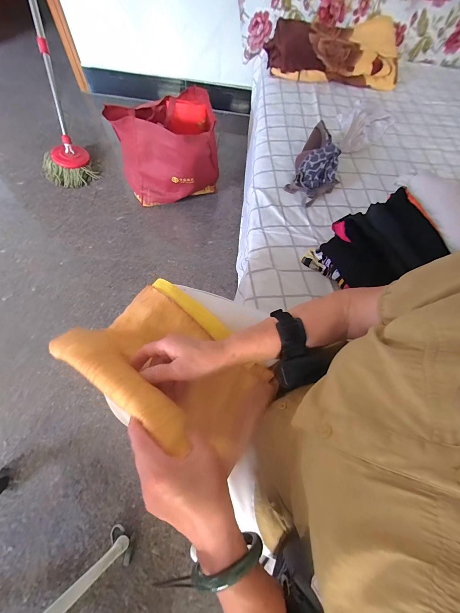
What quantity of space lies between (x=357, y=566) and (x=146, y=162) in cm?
122.8

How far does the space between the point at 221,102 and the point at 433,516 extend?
2.048 meters

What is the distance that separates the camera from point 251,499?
328 millimetres

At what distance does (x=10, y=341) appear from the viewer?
86.8 cm

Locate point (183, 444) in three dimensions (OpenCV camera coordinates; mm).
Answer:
(-51, 150, 273)

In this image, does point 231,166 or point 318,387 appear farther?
point 231,166

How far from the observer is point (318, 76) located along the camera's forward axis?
94.4cm

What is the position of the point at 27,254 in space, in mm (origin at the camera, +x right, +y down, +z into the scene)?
(-831, -216, 1030)

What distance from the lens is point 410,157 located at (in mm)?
823

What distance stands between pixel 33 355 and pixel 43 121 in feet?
4.914

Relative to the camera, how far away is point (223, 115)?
162.3 centimetres

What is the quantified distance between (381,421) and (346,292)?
7.77 inches

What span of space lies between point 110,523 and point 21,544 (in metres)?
0.226

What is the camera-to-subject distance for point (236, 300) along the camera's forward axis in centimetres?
65.1

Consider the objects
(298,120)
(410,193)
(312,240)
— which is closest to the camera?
(410,193)

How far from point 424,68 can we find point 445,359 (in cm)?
165.3

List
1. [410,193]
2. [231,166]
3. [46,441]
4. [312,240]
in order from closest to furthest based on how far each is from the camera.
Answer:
[410,193], [312,240], [46,441], [231,166]

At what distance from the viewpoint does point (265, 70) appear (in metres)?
1.010

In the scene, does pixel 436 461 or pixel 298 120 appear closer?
pixel 436 461

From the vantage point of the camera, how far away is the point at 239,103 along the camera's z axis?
5.169 feet

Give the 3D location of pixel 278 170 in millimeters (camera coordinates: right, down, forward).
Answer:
(141, -399, 737)

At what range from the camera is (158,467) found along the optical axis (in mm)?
237

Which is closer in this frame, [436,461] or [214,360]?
[436,461]
